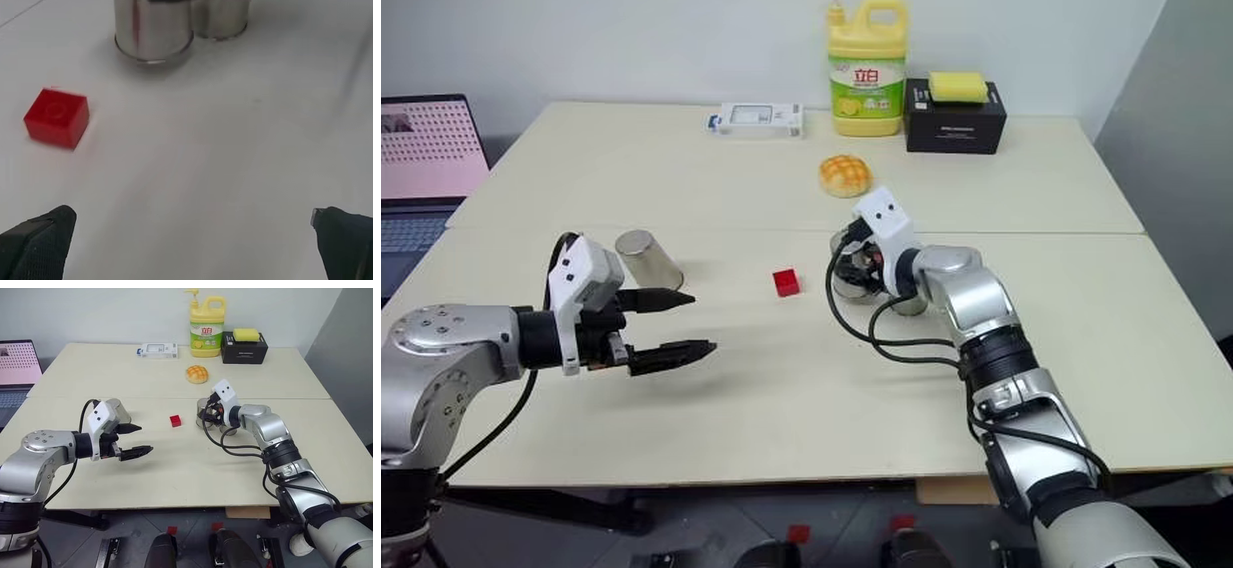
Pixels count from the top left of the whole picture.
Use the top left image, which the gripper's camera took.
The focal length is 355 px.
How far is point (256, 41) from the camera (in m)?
0.305
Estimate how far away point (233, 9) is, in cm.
29.7
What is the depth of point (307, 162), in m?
0.236
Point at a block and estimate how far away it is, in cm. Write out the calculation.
Position in the image: (55, 116)
Edges: (28, 110), (87, 125)
Size in the image = √((87 − 28)² + (125 − 110)²) = 61 px
Actual size ≈ 3.9 cm
Distance = focal length × actual size ÷ size in the image = 355 × 3.9 ÷ 61 = 22.7 cm
